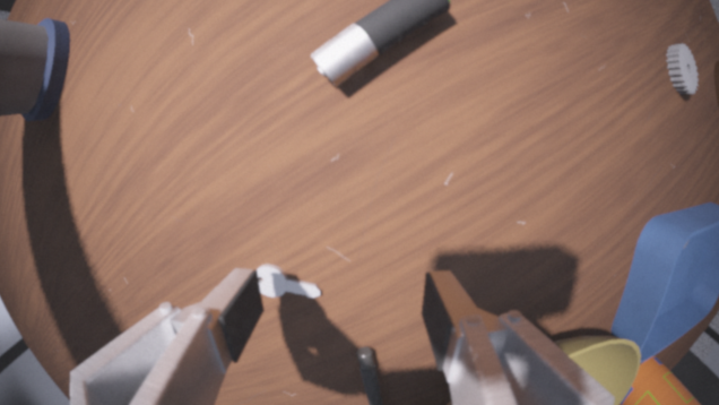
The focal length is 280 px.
- Give the depth of the key at (283, 284) relative to the camera. Answer in centimetres. Just the number.
= 14.5
- Give the depth of the battery at (375, 35) relative to the camera. Answer in centimetres. Just the number.
= 10.1
- Give the depth of point (210, 210) relative to the camera. Answer in centimetres. Just the number.
= 14.0
